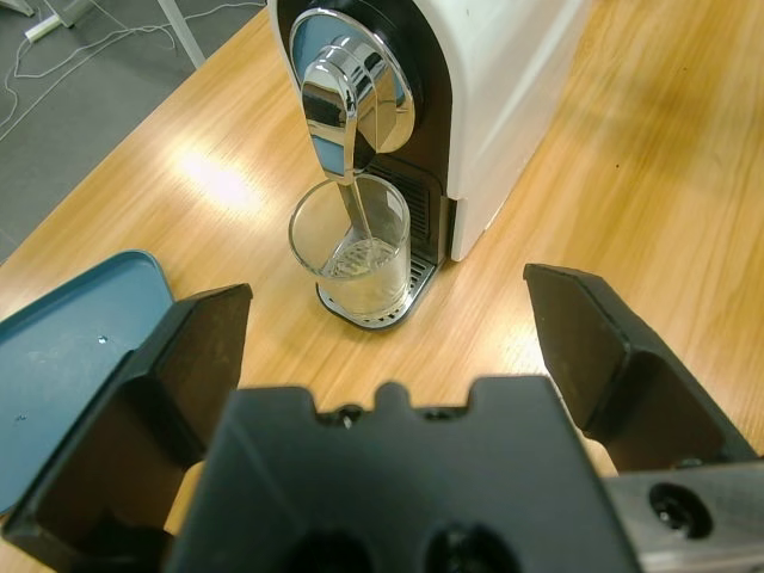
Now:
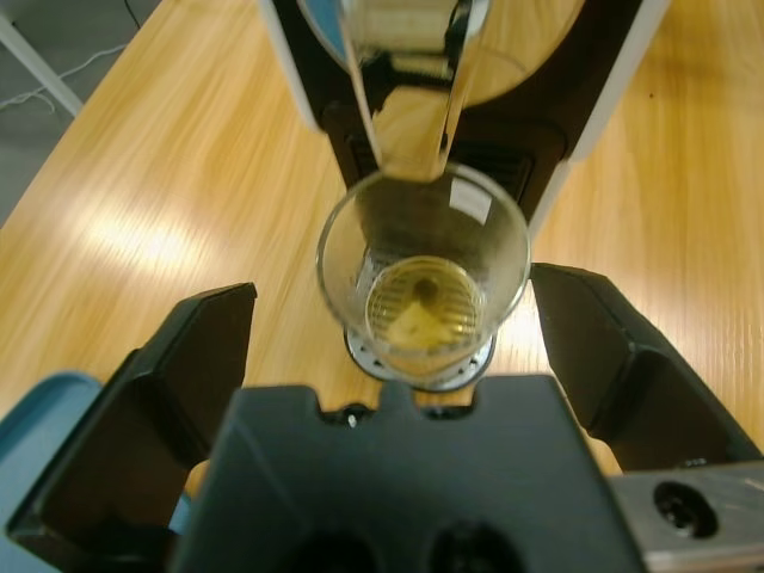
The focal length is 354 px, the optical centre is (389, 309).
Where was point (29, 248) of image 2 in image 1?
[135, 162]
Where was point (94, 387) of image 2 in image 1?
[155, 266]
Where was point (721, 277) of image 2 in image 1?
hidden
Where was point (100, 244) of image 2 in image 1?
[185, 172]
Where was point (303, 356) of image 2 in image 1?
[296, 284]
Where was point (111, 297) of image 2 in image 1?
[182, 211]
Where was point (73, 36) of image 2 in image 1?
out of view
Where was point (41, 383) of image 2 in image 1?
[120, 254]
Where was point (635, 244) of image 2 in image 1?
hidden
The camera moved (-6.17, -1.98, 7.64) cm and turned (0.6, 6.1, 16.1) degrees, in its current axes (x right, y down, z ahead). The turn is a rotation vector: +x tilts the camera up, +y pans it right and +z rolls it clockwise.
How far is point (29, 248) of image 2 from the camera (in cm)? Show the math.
Same point in image 1: (135, 162)
Lens distortion: too large to triangulate
Depth by eye ≈ 27.9 cm
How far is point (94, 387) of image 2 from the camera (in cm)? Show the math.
Same point in image 1: (155, 266)
Lens distortion: small
Corrected for the turn = (155, 266) rotated by (-0.6, -6.1, -16.1) degrees = (94, 344)
Parallax in y = 344 - 387 = -43 px
Pixels from centre = 344 - 309 = 35 px
Depth = (focal length × move down - pixels from centre × move ahead) / parallax = (354 × (-1.98) - 35 × 7.64) / (-43) = (-700.92 - 267.4) / (-43) = -968.32 / (-43) = 22.5 cm
